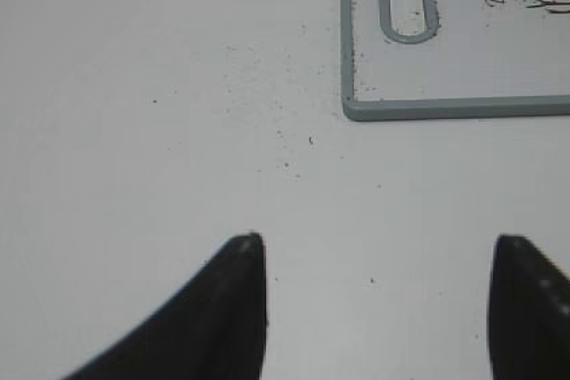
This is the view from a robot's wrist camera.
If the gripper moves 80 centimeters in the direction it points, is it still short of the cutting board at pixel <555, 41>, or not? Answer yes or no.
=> No
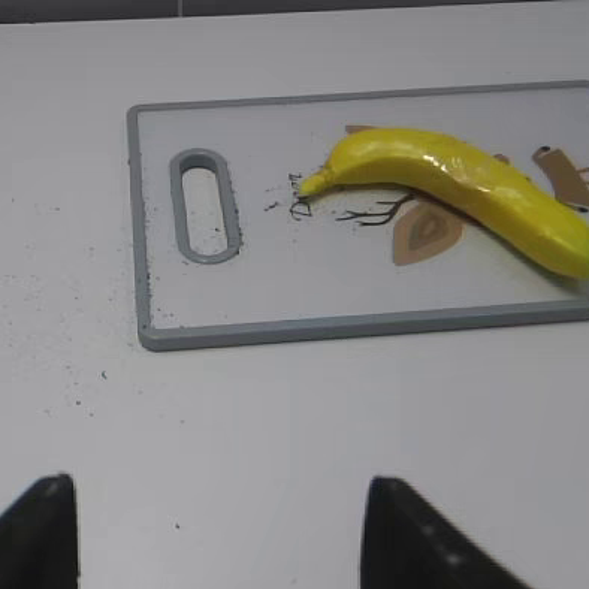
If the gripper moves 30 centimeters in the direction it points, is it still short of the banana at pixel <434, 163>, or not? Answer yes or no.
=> Yes
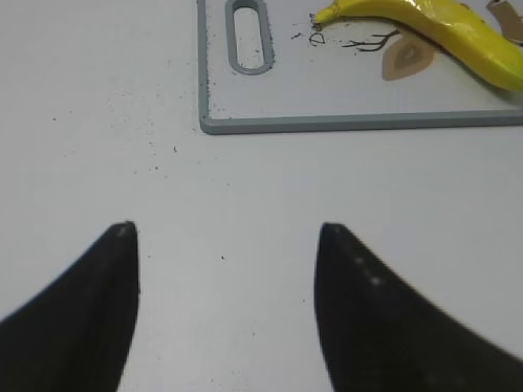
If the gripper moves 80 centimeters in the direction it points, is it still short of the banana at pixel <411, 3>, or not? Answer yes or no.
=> No
